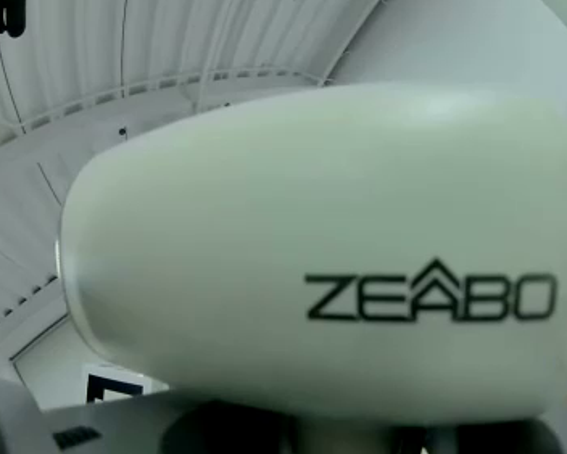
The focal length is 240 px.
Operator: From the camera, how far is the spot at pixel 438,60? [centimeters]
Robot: 168.8
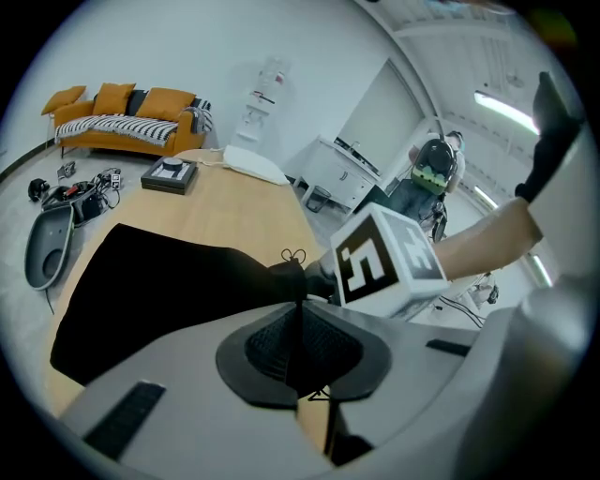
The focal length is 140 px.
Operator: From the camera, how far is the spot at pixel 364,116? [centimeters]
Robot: 164.3
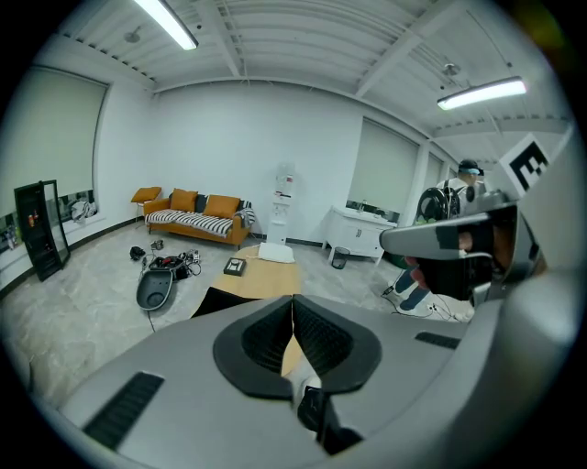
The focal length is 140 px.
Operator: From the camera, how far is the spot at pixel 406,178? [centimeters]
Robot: 230.1
